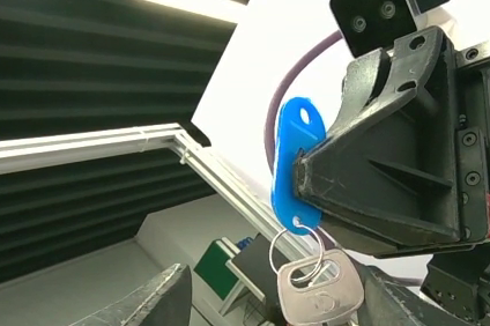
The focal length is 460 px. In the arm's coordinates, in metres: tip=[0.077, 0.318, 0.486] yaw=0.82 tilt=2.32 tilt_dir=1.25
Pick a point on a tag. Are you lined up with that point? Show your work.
Tag: pixel (294, 163)
Going straight down, the gripper lands at: (288, 287)
Error right in the image ≈ 0.029 m
Error up in the image ≈ -0.011 m (measured in the arm's xy plane; from this camera angle, the point appears above the landing spot)
Image right, in the arm's axes = (cos(yaw), sin(yaw)) = (cos(0.82), sin(0.82)) = (0.682, 0.731)
Image up, in the arm's axes = (-sin(yaw), cos(yaw)) = (-0.731, 0.682)
Move = error right * image right + error up * image up = 0.029 * (0.682, 0.731) + (-0.011) * (-0.731, 0.682) = (0.028, 0.014) m
New position = tip + move = (0.077, 0.318) + (0.028, 0.014) = (0.105, 0.332) m
Length of the move = sqrt(0.028^2 + 0.014^2) = 0.031 m
Lined up (within 0.02 m)? 0.031 >= 0.02, so no
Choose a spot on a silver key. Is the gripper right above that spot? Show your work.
Silver key: pixel (327, 321)
Going straight down, the gripper lands at: (288, 287)
Error right in the image ≈ 0.000 m
Error up in the image ≈ -0.006 m
Image right, in the arm's axes = (cos(yaw), sin(yaw)) = (cos(0.82), sin(0.82)) = (0.682, 0.731)
Image up, in the arm's axes = (-sin(yaw), cos(yaw)) = (-0.731, 0.682)
Move = error right * image right + error up * image up = 0.000 * (0.682, 0.731) + (-0.006) * (-0.731, 0.682) = (0.004, -0.004) m
New position = tip + move = (0.077, 0.318) + (0.004, -0.004) = (0.081, 0.314) m
Length of the move = sqrt(0.004^2 + (-0.004)^2) = 0.006 m
Lined up (within 0.02 m)? 0.006 < 0.02, so yes
